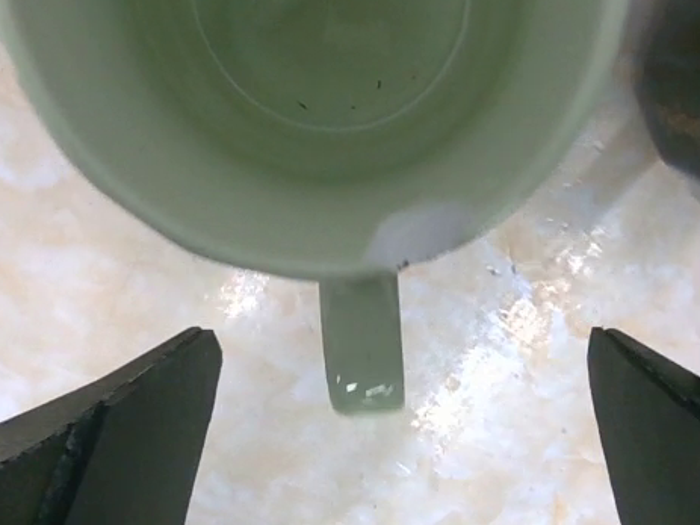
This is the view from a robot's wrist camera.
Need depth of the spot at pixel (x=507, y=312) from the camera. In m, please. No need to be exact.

0.20 meters

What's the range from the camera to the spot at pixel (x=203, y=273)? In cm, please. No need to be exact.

20 centimeters

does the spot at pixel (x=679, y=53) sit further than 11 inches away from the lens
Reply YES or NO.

NO

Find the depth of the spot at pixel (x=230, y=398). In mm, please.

213 millimeters

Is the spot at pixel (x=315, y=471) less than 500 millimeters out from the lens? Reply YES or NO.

YES

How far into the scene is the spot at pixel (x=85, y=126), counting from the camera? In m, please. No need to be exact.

0.09 meters

